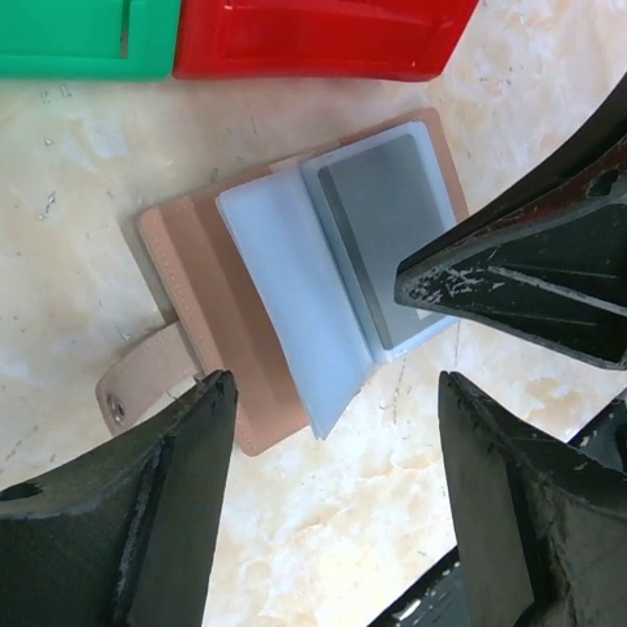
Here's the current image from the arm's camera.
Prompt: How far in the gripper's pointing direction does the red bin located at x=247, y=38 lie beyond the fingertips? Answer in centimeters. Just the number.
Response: 11.0

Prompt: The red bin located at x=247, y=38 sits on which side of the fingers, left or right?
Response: left

